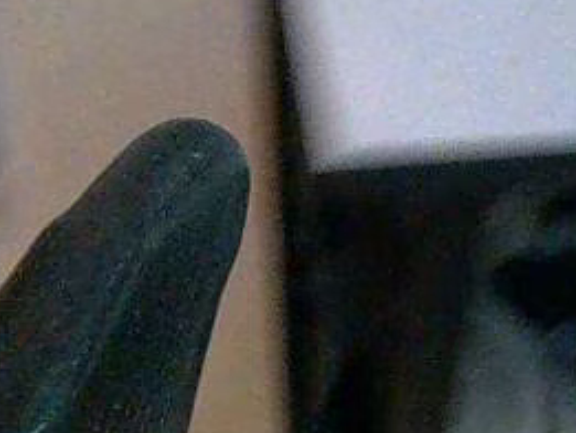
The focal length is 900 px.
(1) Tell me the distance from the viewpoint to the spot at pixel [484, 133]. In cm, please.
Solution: 25.2 centimeters
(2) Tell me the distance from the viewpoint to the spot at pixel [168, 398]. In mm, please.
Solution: 83 millimeters
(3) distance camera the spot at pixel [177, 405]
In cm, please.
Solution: 8.7 centimeters
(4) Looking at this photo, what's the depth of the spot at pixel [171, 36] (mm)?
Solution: 321 millimeters
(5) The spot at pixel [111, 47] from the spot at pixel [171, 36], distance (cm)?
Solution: 2.1 centimeters
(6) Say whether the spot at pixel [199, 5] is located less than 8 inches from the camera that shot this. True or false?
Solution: False
